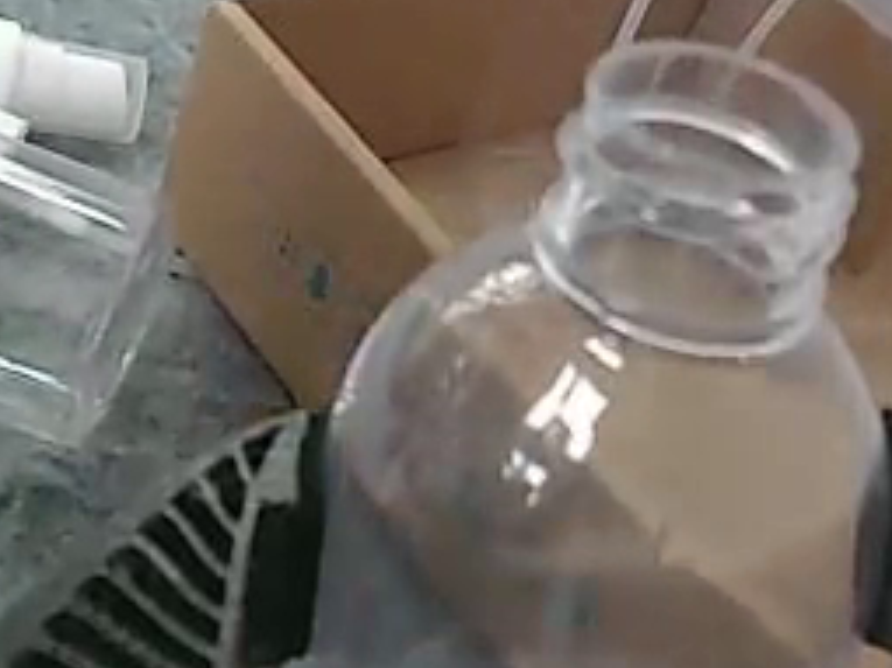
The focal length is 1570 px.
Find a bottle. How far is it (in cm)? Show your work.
Pixel: (606, 435)
Endpoints: (334, 474), (855, 580)
Size in pixels = √((855 - 334)² + (580 - 474)²) = 532 px
Real size ≈ 4.1 cm
Distance = focal length · real size / size in pixels = 1570 · 4.1 / 532 = 12.1 cm
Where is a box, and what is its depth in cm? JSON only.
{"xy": [428, 110], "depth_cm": 33.8}
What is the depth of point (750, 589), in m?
0.116
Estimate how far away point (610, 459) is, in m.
0.116
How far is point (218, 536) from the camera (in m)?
0.112
